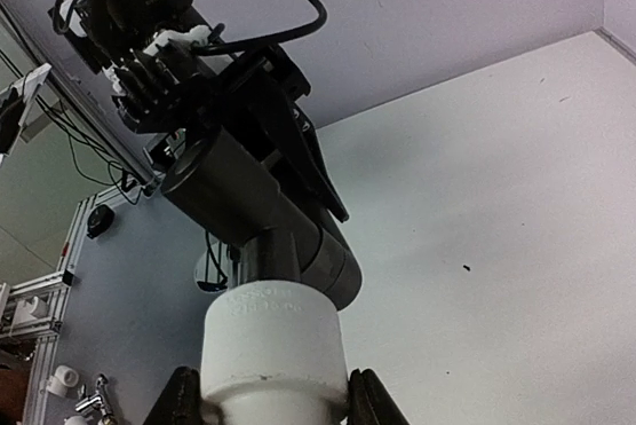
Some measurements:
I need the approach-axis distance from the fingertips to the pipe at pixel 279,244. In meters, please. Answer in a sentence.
Only counting the approach direction, the pipe at pixel 279,244 is forward of the fingertip plane by 0.039 m.
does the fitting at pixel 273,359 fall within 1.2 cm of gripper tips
no
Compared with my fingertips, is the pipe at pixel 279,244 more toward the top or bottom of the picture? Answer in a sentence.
The pipe at pixel 279,244 is nearer the top of the picture than the fingertips.
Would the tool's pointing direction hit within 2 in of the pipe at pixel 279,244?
yes
